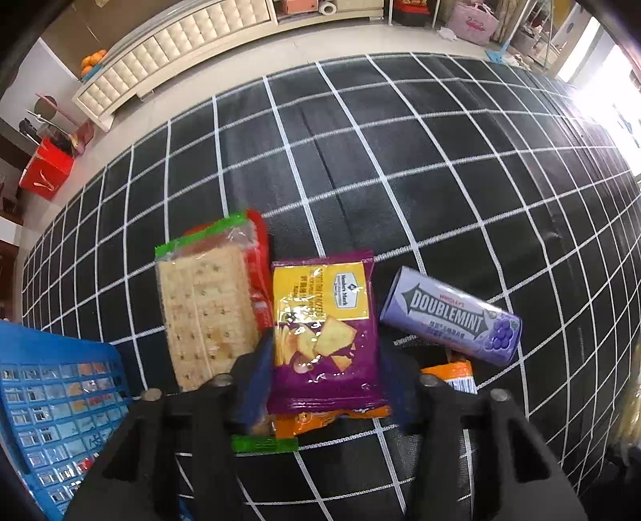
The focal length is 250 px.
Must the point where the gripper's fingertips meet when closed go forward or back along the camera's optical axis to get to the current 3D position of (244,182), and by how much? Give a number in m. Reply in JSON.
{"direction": "forward", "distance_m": 0.020}

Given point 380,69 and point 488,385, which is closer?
point 488,385

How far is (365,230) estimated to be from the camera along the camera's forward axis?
0.137 m

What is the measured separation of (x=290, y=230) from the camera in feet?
0.463

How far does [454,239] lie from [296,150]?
0.117 metres

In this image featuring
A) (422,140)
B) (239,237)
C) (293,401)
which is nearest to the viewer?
(293,401)

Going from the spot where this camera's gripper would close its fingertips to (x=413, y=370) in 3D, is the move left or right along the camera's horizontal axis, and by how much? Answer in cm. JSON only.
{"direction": "right", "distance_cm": 3.3}

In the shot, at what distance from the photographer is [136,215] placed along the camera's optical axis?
0.157 metres

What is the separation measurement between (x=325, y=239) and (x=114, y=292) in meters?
0.176

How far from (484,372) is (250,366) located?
12.9 cm

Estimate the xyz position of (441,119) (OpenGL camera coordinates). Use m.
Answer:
(0.092, 0.116, -0.149)

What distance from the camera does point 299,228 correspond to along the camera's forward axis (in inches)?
5.55

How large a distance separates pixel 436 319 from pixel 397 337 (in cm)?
2.7

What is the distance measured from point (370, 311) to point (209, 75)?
4.256 ft

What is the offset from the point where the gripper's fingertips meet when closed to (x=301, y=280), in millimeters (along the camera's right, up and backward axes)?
(-11, 29, 9)

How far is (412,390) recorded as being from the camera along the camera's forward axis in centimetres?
7.1

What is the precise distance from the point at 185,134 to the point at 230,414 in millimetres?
217

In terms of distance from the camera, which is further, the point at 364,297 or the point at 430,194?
the point at 430,194

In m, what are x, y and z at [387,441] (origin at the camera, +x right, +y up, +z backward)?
(0.037, -0.099, -0.113)

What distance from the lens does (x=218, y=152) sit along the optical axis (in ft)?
0.523

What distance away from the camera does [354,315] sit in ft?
0.365

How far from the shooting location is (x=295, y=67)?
0.174 meters

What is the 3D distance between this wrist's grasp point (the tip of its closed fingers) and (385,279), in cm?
4.4

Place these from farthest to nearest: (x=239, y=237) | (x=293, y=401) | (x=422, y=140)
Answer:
1. (x=422, y=140)
2. (x=239, y=237)
3. (x=293, y=401)

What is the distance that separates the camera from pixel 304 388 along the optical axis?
10.0 cm

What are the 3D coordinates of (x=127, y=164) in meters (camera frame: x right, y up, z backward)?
(-0.199, 0.106, -0.173)

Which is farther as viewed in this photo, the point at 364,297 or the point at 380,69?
the point at 380,69
